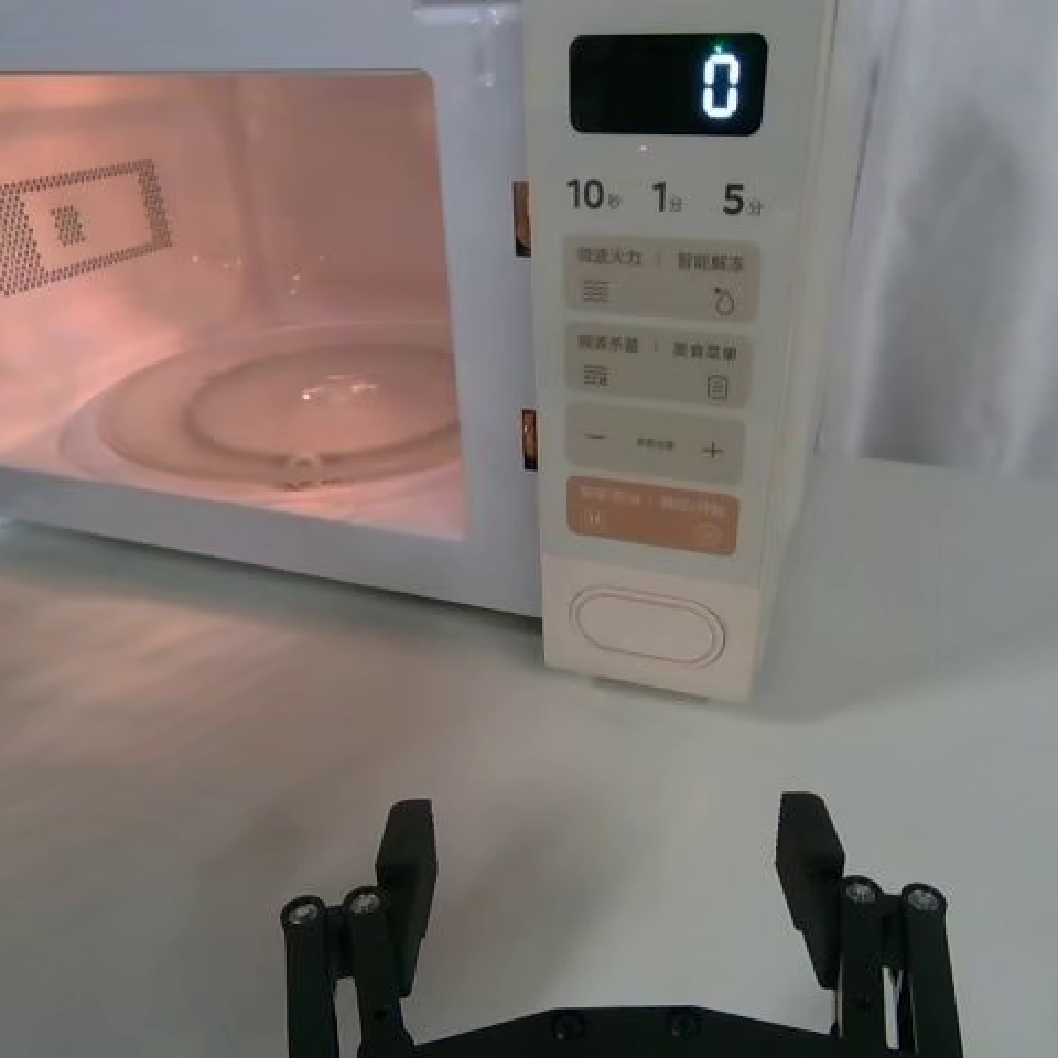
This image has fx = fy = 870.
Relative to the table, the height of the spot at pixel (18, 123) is 7.3 inches.
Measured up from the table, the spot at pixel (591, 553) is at 2.7 inches.
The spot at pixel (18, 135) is 7.1 inches above the table.
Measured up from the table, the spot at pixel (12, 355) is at 3.1 inches.
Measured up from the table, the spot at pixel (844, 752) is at 0.0 inches.
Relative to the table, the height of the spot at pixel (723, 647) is 1.5 inches.
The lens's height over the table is 9.3 inches.
